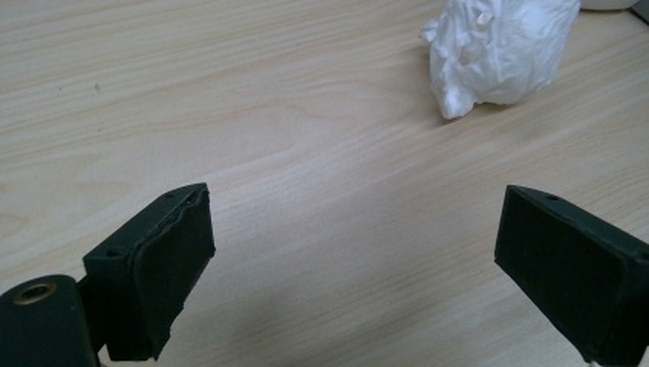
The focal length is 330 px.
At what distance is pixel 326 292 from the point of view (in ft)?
0.402

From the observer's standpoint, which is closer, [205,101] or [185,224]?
[185,224]

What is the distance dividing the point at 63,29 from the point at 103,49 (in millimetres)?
34

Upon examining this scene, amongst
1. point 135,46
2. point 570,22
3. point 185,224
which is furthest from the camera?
point 135,46

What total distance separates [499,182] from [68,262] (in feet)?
0.589

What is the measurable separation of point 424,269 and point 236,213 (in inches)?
3.08

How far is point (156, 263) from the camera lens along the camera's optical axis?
0.067 m

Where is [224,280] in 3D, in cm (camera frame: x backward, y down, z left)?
(-12.5, 3.7, 3.8)

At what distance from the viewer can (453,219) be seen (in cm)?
13.6

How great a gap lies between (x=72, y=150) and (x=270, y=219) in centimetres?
10.1

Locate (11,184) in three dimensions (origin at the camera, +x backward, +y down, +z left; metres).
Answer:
(-0.145, 0.000, 0.138)

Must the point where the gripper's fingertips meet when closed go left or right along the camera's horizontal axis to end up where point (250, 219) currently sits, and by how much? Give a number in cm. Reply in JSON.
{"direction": "left", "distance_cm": 4.0}

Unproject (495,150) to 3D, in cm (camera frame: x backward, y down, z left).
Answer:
(-15.1, -1.5, -7.8)

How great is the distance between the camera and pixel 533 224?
7.8cm

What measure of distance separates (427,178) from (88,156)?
15.4 centimetres

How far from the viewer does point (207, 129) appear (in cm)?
15.9

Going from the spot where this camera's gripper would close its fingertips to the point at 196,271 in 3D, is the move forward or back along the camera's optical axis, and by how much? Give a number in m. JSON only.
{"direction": "back", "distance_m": 0.032}

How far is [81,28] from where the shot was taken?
19.5 cm

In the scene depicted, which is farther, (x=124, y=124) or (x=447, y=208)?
(x=124, y=124)

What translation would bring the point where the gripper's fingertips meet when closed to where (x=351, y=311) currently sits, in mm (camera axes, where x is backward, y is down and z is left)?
(-6, 38, 0)

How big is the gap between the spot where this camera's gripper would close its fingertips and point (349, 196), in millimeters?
28

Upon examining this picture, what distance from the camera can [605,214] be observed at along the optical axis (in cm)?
13.6

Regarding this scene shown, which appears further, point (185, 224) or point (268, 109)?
point (268, 109)

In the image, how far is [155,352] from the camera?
65 millimetres

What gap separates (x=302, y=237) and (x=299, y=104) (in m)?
0.069

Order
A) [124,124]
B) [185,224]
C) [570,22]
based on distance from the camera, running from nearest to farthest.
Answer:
[185,224]
[570,22]
[124,124]

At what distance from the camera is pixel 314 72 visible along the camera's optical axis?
17.6 cm
